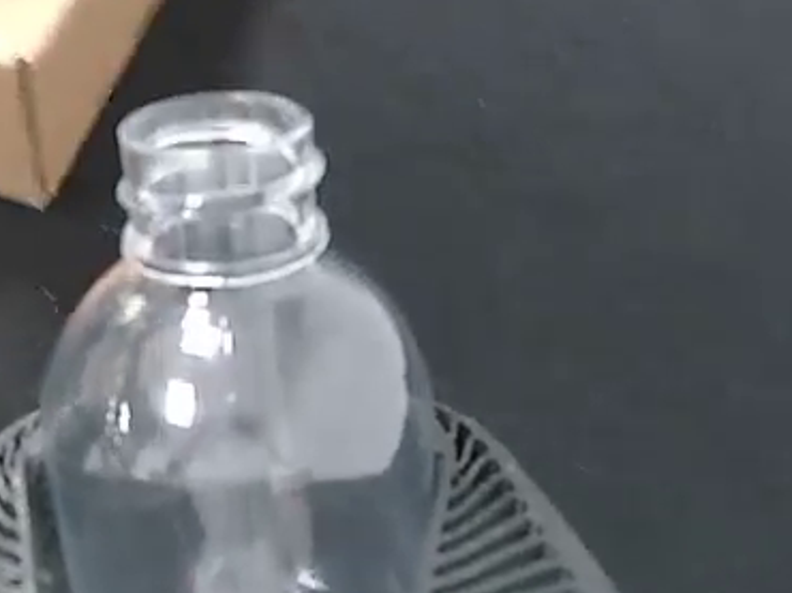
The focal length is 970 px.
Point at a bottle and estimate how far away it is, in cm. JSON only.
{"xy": [240, 427], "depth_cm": 12.2}
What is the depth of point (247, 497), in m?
0.122
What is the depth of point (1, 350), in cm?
22.0
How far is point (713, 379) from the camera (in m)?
0.228
